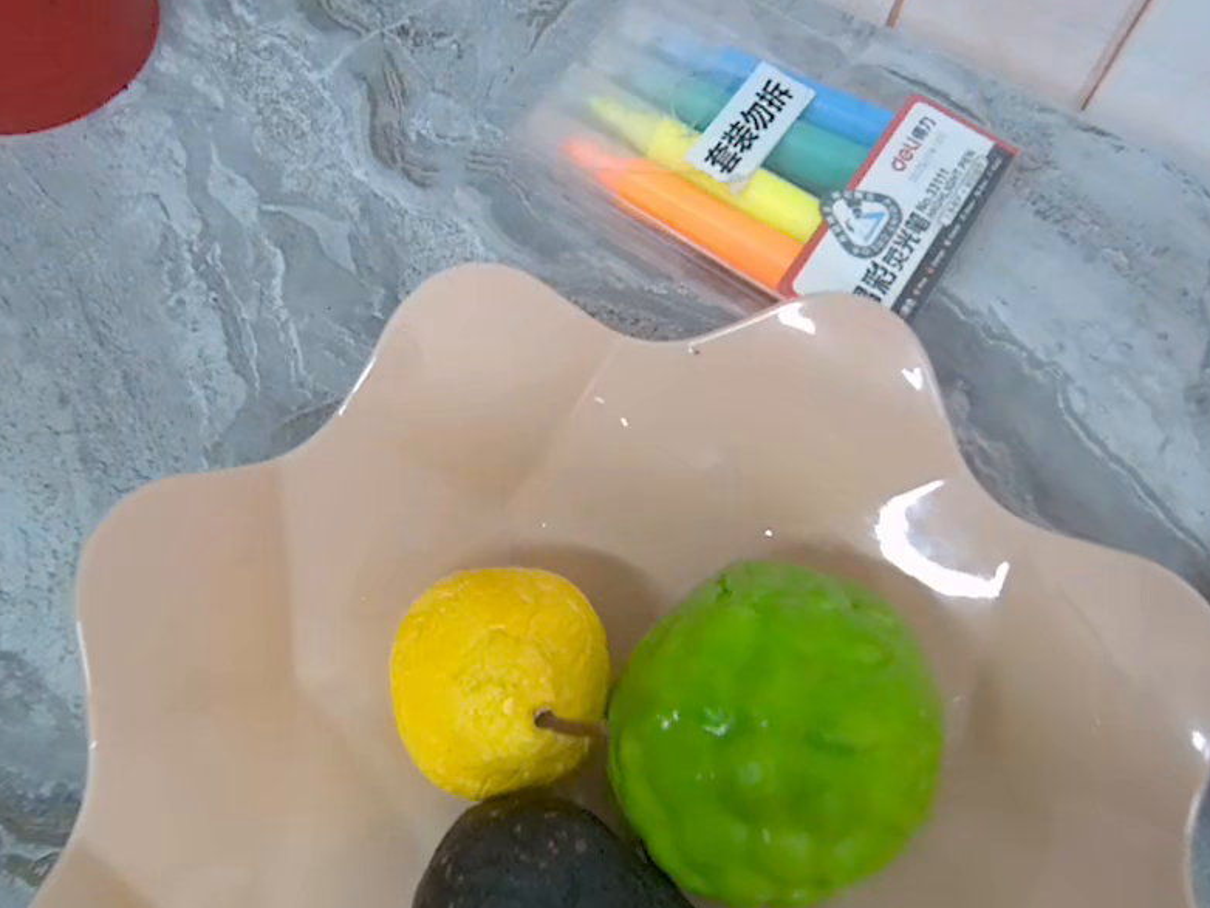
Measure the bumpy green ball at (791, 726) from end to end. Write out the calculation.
Real span ≈ 6.6 cm
Endpoints: (635, 827), (916, 647)
Span in pixels = √((916 - 635)² + (827 - 647)²) = 334 px
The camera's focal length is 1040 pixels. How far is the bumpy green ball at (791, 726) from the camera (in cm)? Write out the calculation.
Depth = focal length · real span / span in pixels = 1040 · 6.6 / 334 = 20.6 cm
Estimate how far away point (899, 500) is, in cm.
25.2
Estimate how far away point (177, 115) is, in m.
0.35
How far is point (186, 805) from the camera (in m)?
0.23
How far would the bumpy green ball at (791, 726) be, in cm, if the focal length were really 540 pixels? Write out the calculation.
Depth = focal length · real span / span in pixels = 540 · 6.6 / 334 = 10.7 cm
